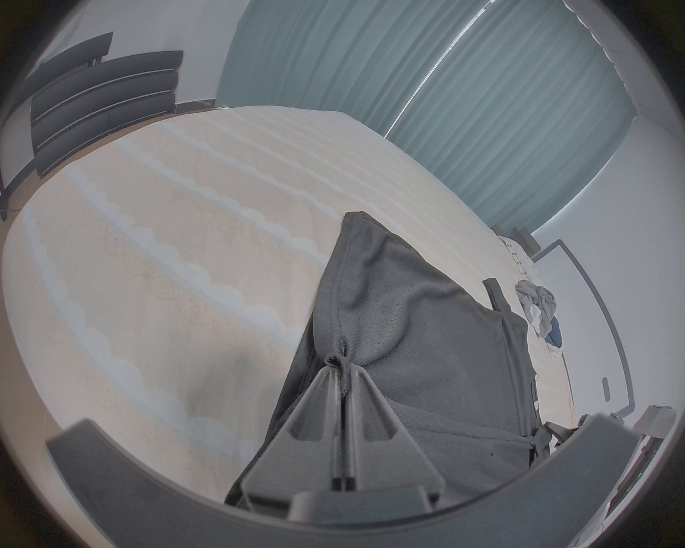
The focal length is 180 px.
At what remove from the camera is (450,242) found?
395 millimetres

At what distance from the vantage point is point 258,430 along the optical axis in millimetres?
81

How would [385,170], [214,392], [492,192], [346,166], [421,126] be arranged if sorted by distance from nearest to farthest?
1. [214,392]
2. [346,166]
3. [385,170]
4. [421,126]
5. [492,192]

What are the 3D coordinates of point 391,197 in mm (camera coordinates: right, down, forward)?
(102, -158, 359)

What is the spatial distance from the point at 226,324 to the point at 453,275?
0.341m

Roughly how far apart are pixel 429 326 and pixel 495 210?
1.870m

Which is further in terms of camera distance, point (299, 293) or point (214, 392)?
point (299, 293)

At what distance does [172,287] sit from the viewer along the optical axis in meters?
0.097

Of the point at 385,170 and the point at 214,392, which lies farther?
the point at 385,170

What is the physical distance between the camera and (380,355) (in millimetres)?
138

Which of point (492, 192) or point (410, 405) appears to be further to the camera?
point (492, 192)

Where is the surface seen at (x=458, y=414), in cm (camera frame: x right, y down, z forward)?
(11.9, 14.3, 14.1)

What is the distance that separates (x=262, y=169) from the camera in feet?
0.698

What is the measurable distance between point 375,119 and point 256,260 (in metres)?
1.552

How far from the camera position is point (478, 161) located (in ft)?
3.641

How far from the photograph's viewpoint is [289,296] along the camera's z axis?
138 millimetres

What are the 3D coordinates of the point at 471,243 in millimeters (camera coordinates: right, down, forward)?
(420, -98, 521)

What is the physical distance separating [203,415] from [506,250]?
168.8cm

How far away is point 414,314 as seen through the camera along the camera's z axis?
7.24 inches

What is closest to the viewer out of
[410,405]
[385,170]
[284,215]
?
[410,405]

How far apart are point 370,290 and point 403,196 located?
330mm

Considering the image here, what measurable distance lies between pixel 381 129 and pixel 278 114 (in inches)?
44.49

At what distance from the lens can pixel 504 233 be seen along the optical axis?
1490 millimetres
